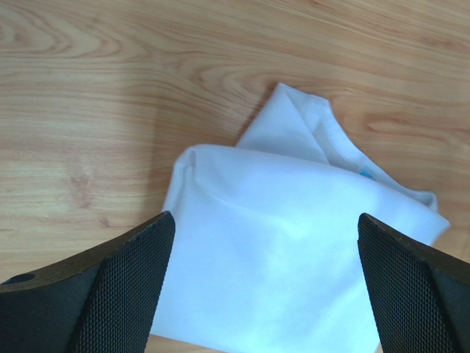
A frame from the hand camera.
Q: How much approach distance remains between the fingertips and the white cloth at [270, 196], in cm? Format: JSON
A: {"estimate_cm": 6.6}
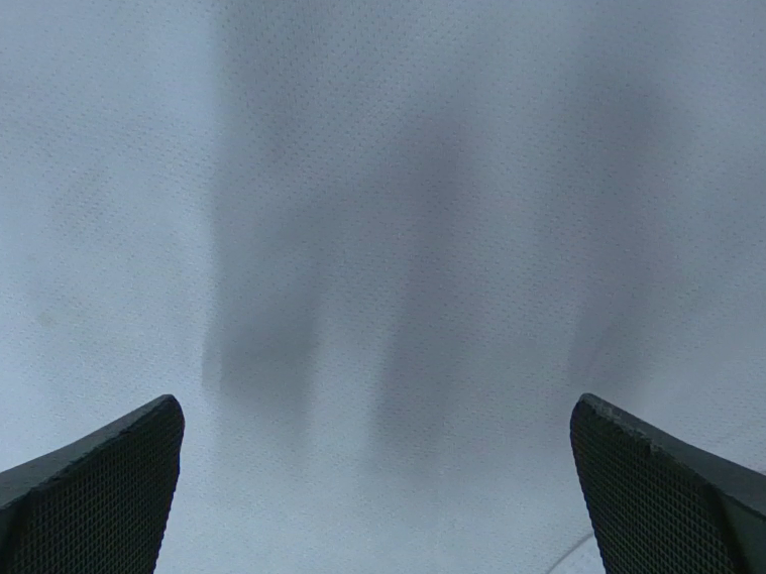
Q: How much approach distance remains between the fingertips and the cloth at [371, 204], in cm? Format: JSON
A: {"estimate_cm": 3.3}
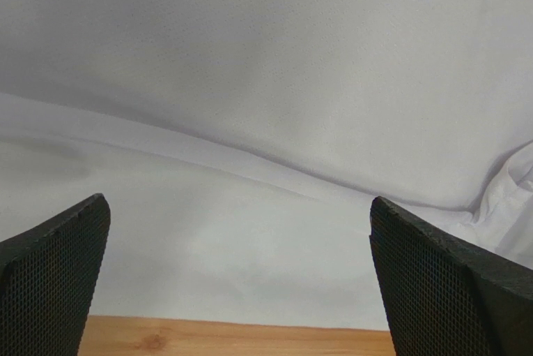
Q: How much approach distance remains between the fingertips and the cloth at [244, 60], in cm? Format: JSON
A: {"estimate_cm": 6.2}
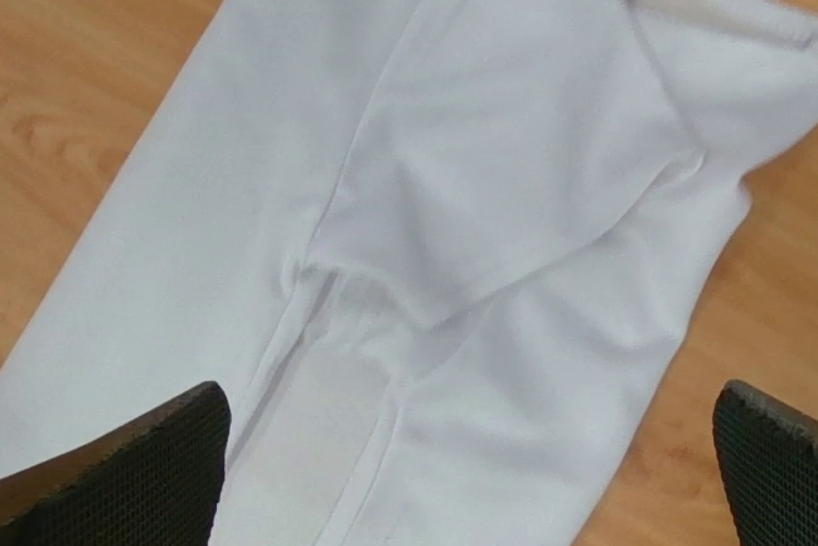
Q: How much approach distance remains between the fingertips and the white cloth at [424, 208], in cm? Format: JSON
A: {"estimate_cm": 16.5}
